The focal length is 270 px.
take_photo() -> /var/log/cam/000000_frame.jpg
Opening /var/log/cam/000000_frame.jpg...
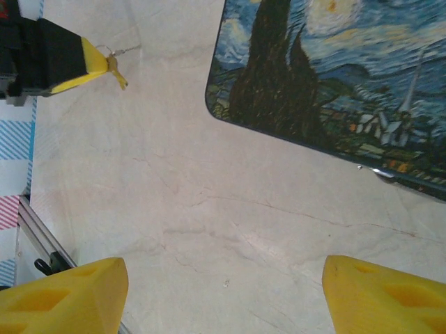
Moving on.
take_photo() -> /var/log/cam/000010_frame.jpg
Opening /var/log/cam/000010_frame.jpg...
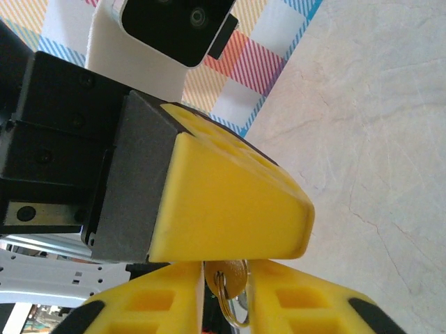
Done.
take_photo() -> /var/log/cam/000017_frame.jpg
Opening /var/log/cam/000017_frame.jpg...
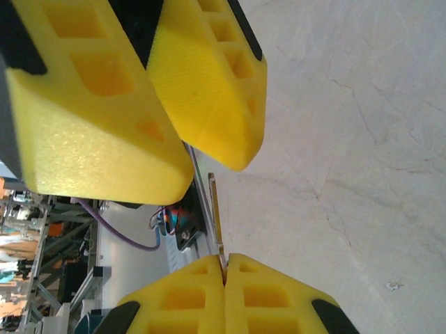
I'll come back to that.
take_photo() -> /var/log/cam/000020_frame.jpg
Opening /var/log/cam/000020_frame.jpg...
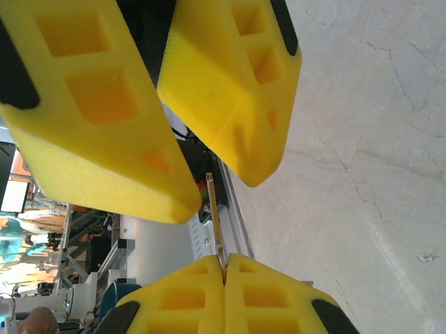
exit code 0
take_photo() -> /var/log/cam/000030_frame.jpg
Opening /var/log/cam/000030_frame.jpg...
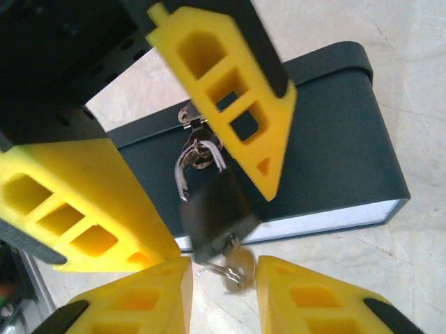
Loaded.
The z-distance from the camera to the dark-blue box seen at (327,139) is 0.118 m.
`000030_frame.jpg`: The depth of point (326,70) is 0.127 m.
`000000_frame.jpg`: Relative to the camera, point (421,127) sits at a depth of 0.098 m.
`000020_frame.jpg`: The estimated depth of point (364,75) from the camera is 0.241 m.
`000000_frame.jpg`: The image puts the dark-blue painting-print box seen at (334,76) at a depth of 0.115 m.
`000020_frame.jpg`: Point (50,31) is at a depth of 0.048 m.
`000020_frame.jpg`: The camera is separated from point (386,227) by 0.203 m.
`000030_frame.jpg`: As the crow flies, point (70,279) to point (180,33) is 0.361 m.
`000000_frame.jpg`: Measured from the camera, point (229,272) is 0.254 m away.
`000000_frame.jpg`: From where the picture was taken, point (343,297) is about 0.079 m away.
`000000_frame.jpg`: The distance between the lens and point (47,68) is 0.239 m.
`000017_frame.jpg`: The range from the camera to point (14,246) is 3.105 m.
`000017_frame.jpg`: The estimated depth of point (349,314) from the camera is 0.204 m.
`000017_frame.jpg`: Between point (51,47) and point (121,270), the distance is 0.698 m.
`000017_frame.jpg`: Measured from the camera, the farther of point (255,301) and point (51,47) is point (255,301).
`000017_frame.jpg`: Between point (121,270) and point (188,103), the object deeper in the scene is point (121,270).
